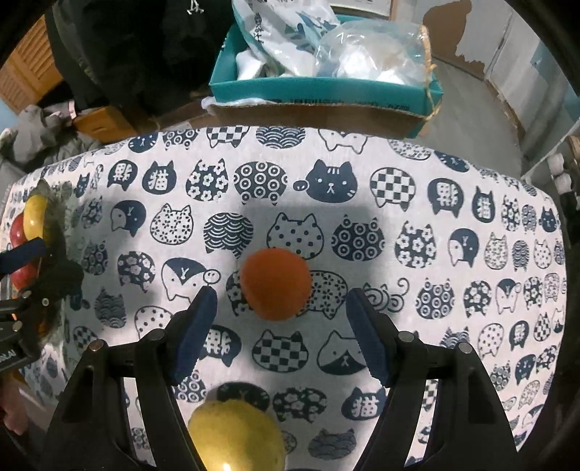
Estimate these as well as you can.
### please estimate depth for point (378, 194)
A: 6.4 in
B: 13.3 in
A

### When you look at this picture and think about how far things are from the camera, which would you say is nearer, point (371, 58) or point (114, 156)?
A: point (371, 58)
B: point (114, 156)
B

### How far is it from point (114, 156) over to point (378, 194)?
A: 10.4 in
B: 22.2 in
A

### Could you figure out which of point (97, 176) and point (235, 307) is farther away?
A: point (235, 307)
B: point (97, 176)
B

### distance from camera to point (402, 130)?
A: 22.3 in
B: 12.0 in
B

